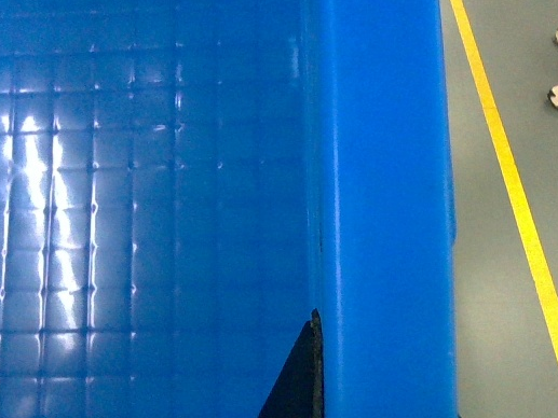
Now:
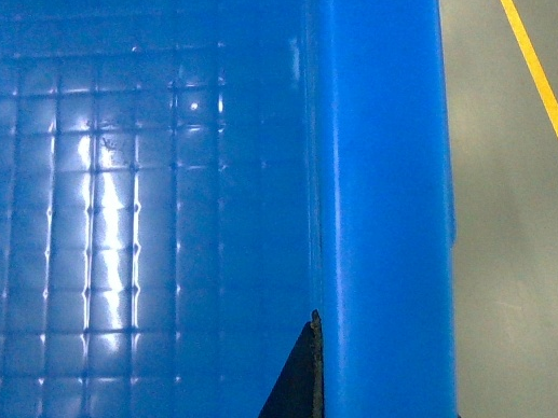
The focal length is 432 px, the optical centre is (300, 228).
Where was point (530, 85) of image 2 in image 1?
[471, 87]
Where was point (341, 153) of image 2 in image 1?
moved
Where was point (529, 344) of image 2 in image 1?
hidden
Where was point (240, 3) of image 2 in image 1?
out of view
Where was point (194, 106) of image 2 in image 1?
out of view
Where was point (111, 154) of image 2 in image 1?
out of view
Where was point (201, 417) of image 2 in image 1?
out of view
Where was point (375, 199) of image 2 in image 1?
moved
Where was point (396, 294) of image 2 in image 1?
on the gripper
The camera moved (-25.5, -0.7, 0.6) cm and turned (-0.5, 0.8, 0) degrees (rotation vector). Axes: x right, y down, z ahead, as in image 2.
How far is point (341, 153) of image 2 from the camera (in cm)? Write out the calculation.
Same point in image 1: it moved, so can't triangulate
Depth ≈ 6.3 cm
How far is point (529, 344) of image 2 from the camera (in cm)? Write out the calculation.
Same point in image 1: hidden, so can't triangulate
Depth ≈ 114.9 cm
